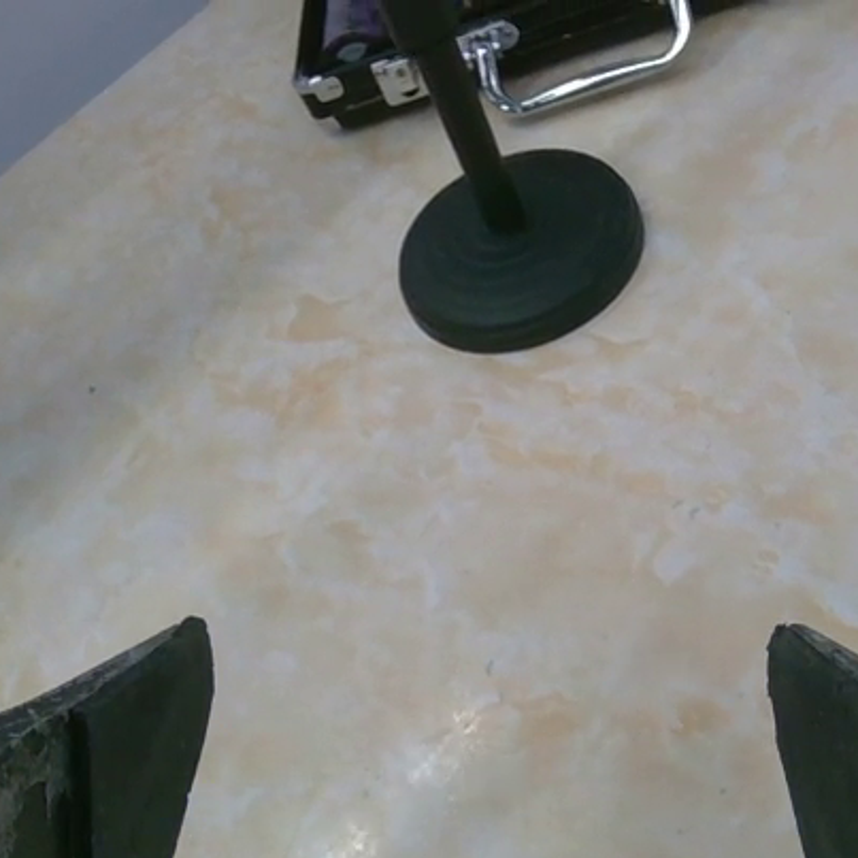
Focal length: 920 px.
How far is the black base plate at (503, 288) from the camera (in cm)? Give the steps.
Actual size ≈ 10.6 cm
Edges: (407, 305), (635, 200)
Apparent size = sqrt((635 - 407)^2 + (305 - 200)^2) = 251 px
Depth = focal length * actual size / apparent size = 920 * 10.6 / 251 = 38.9 cm
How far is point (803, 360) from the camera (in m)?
0.338
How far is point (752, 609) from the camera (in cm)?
29.6
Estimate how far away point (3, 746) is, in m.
0.092
